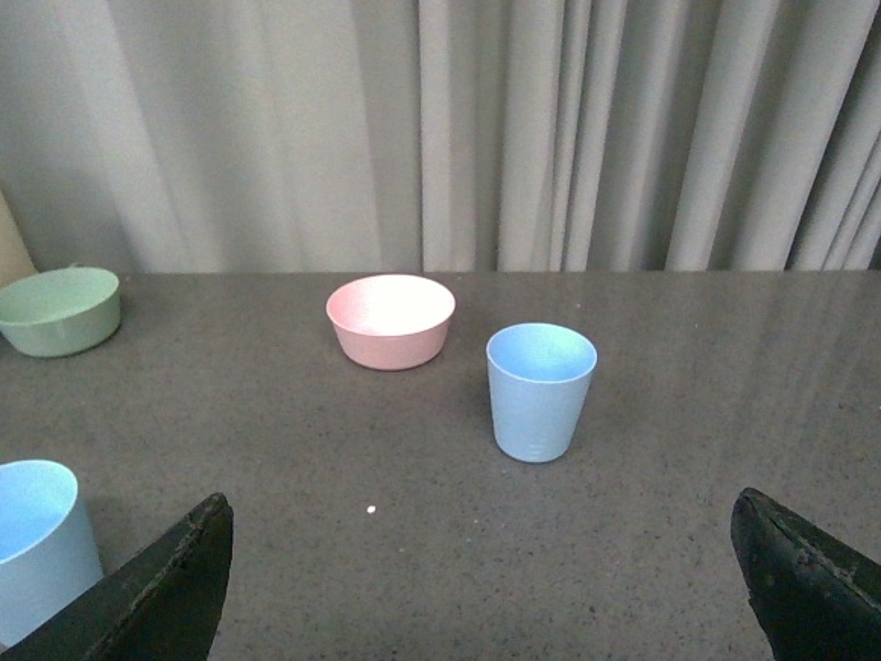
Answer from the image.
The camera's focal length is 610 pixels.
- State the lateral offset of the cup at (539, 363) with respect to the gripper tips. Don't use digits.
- Right by eight centimetres
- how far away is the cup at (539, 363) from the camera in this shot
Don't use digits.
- Forty-seven centimetres
